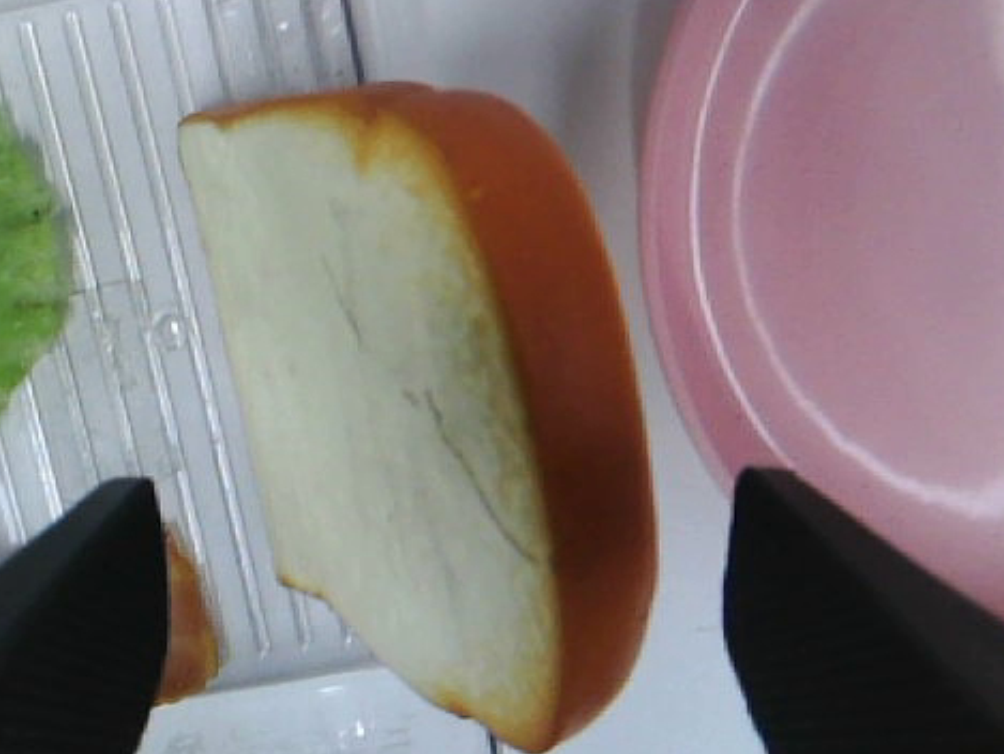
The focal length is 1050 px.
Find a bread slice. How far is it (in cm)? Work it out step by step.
Position in the image: (418, 307)
Edge pixels: (367, 86), (519, 746)
Span in pixels = sqrt((519 - 367)^2 + (746 - 86)^2) = 677 px
Actual span: about 9.7 cm
Distance = focal length * actual span / span in pixels = 1050 * 9.7 / 677 = 15.0 cm
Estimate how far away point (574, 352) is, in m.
0.132
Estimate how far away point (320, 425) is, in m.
0.195
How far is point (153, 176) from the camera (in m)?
0.252
